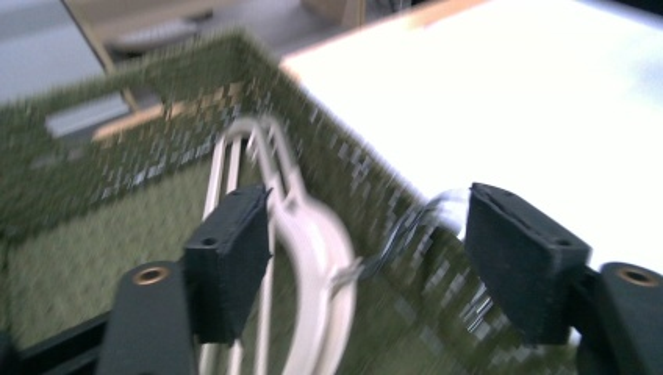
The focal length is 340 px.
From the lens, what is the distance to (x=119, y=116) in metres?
1.351

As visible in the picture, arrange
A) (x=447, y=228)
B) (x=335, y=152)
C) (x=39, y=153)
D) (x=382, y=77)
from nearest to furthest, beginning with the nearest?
(x=447, y=228) < (x=335, y=152) < (x=39, y=153) < (x=382, y=77)

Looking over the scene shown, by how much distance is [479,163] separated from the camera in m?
0.348

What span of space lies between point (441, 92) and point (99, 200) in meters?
0.398

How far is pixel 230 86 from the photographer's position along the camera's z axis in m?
0.331

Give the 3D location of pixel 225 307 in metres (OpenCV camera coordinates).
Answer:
(-0.022, 0.025, 0.070)

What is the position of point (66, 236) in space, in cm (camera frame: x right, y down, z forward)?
(-23.9, 4.4, 30.2)

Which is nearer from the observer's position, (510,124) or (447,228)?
(447,228)

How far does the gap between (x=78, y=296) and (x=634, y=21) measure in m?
0.797

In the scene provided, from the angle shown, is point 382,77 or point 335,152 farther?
point 382,77

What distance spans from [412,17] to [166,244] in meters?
0.548

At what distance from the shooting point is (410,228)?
0.196m

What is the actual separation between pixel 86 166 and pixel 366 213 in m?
0.251

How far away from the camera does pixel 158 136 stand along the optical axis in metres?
0.319

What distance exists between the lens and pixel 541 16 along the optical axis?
0.551 metres

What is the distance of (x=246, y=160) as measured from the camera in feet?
1.168

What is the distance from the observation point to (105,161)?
0.304 meters

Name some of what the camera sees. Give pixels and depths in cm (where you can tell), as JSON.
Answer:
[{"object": "hangers", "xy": [313, 235]}, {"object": "metal hook", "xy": [407, 225], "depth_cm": 19.4}]
